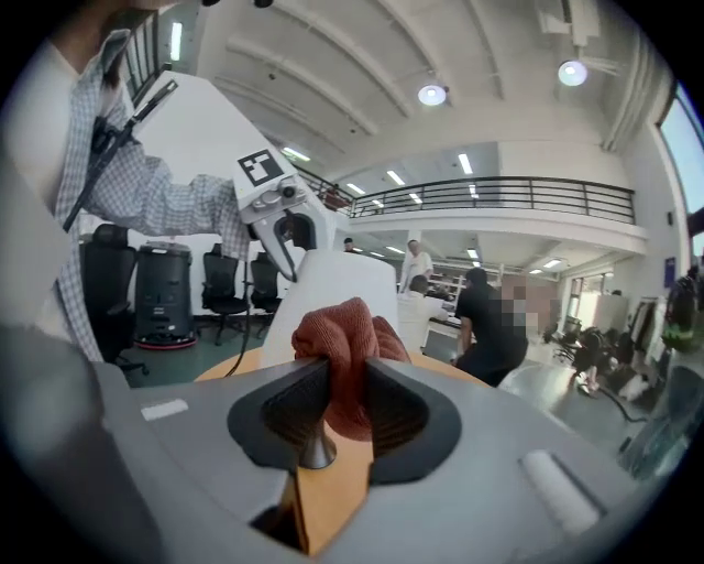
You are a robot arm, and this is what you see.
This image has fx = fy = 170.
- Camera-to-surface at (305,349) range, in cm? Round it. Answer in a sentence.
- I'd say 11 centimeters.
- Given 800 centimeters, is the surface at (410,221) nearer the camera than that?
- yes
- Say the depth of the surface at (342,334). Measure in cm. Round it. Tell me briefly.
- Depth: 11 centimeters.
- In terms of distance to the camera, which is greater: the surface at (438,303) or the surface at (208,225)? Answer in a sentence.
- The surface at (438,303) is more distant.
